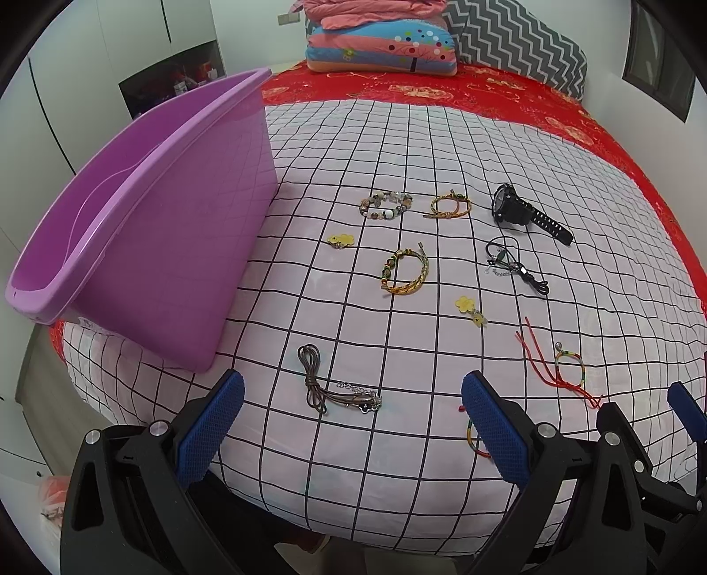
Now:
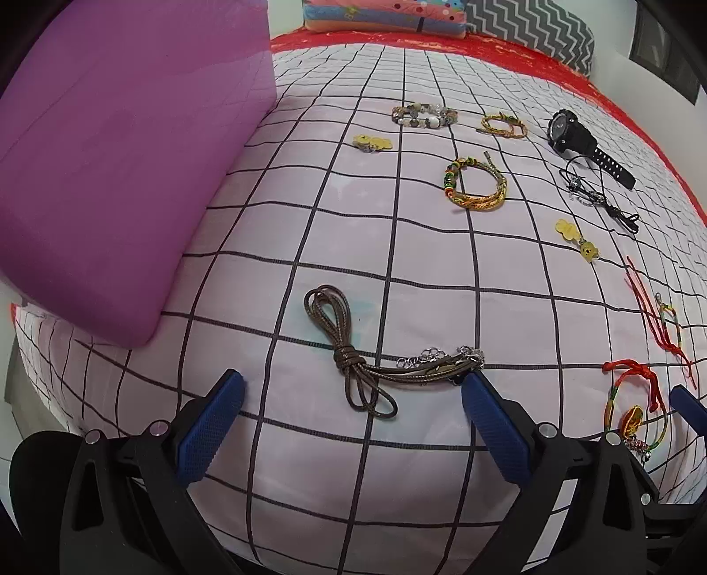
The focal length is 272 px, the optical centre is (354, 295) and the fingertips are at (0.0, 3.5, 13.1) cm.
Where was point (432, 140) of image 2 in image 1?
[384, 233]
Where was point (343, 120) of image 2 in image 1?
[324, 216]
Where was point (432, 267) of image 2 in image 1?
[362, 334]
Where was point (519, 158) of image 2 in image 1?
[451, 239]
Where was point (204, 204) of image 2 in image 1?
[235, 285]
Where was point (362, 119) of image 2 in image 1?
[337, 213]
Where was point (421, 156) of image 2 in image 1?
[371, 251]
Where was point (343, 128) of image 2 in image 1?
[323, 224]
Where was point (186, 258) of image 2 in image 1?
[228, 321]
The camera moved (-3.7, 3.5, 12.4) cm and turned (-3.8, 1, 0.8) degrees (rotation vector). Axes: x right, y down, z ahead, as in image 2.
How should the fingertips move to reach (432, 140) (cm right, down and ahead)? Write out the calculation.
Match in image 1: (384, 233)
Lens distortion: too large to triangulate
Depth ≈ 19.9 cm
Right of the camera ≈ 6.7 cm
Down from the camera ≈ -13.4 cm
Offset = (right, down, depth) - fingertips = (6.7, -13.4, 19.9) - (0.0, 3.5, 13.1) = (6.7, -16.9, 6.8) cm
Between the fingers? no
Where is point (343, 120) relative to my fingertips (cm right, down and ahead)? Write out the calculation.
Match in image 1: (324, 216)
Lens distortion: too large to triangulate
Depth ≈ 21.2 cm
Right of the camera ≈ -1.0 cm
Down from the camera ≈ -16.1 cm
Offset = (right, down, depth) - fingertips = (-1.0, -16.1, 21.2) - (0.0, 3.5, 13.1) = (-1.0, -19.6, 8.1) cm
Between the fingers? no
